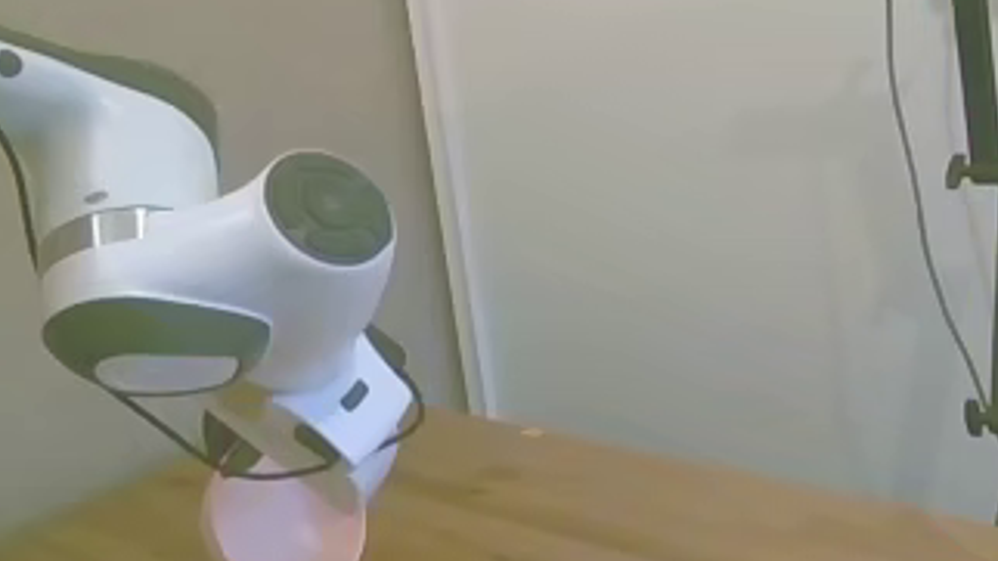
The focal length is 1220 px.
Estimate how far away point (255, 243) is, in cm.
59.4
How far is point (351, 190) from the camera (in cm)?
62.5
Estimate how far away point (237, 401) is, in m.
0.702
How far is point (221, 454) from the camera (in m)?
0.835
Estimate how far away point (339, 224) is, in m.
0.608
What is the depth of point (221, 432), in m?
0.814
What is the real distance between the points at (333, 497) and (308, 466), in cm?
2.6
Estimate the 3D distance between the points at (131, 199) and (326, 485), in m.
0.243
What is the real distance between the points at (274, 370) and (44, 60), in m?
0.200
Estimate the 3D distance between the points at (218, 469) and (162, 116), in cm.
30.5
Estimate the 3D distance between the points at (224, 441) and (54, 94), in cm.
29.2
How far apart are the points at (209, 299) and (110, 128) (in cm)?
11.0
